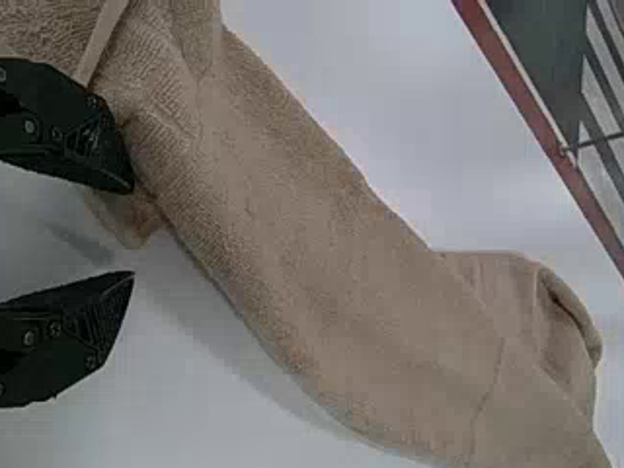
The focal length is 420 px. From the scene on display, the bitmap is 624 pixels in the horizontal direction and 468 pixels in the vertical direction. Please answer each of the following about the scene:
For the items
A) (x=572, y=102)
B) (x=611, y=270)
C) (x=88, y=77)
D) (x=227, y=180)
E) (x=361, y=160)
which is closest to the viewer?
(x=88, y=77)

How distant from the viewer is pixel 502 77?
281.3cm

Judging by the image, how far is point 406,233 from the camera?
317 millimetres

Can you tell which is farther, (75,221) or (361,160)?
(361,160)

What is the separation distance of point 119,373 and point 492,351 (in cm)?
31.5

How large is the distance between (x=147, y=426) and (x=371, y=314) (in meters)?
0.156

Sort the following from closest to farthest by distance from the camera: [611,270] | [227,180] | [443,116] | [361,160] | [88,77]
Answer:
[88,77] < [227,180] < [361,160] < [443,116] < [611,270]

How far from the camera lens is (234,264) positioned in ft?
0.728

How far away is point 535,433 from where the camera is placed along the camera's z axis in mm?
427

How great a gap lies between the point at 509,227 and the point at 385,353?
294 millimetres

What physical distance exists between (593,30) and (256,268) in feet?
19.053

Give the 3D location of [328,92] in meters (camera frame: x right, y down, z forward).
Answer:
(0.012, -0.111, 0.332)

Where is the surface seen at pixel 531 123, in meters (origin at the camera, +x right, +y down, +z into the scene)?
(1.502, -0.760, 3.014)

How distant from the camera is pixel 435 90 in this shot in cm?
44.5

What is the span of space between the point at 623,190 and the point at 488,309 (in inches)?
191.15

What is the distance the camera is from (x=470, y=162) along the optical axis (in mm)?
472

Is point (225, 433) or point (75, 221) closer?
point (75, 221)

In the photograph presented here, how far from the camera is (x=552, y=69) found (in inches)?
139.55

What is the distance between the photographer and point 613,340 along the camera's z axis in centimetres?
70.2

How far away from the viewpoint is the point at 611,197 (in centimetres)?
401.4

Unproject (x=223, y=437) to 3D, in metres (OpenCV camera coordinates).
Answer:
(-0.048, 0.110, 0.225)

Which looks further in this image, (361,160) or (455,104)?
(455,104)

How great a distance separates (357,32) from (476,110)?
20.1 cm
